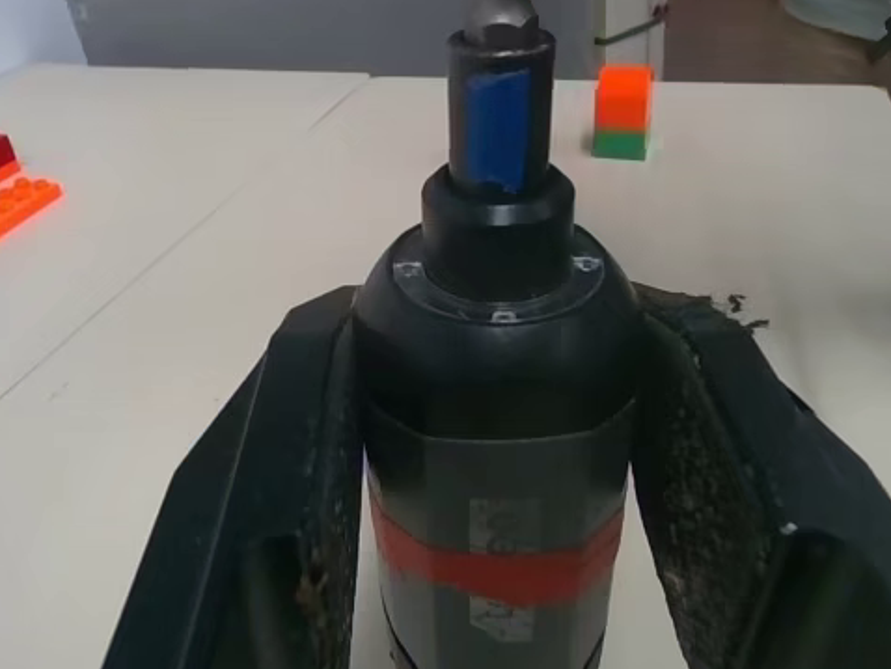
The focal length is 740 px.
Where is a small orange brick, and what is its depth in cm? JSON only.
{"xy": [623, 88], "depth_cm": 46.2}
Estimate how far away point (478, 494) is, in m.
0.079
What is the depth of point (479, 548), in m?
0.084
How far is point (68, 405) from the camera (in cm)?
30.8
